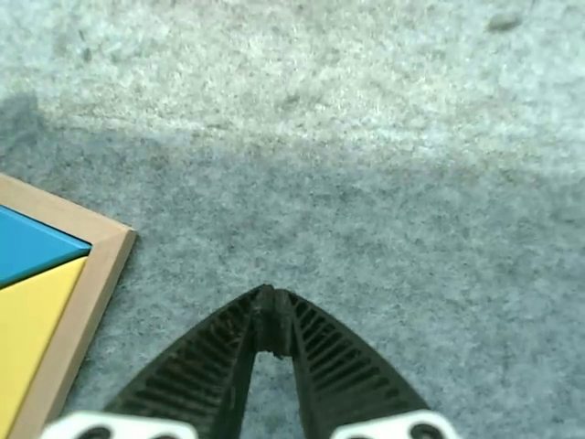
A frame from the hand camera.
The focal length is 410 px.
> Tell me how far into the scene pixel x=207, y=281 sits, measured from the camera. Answer in centimetres. A rough figure will do. Number only.
15
> What depth does the camera see pixel x=129, y=305 at? Answer in centimetres. A rough figure will do. Number only.
15
> Estimate depth: pixel x=564, y=45. Answer in centimetres. A rough figure will do. Number only.
15
> Please report the distance between the lens and pixel x=274, y=399. Answer in centimetres. A rough figure will do. Number only.
15
> Find the depth of pixel x=506, y=171. Answer in centimetres. A rough figure will do. Number only.
15
> So how far away from us is pixel x=74, y=294 in this picture? Answer in centimetres. A rough figure will do. Number only.
15
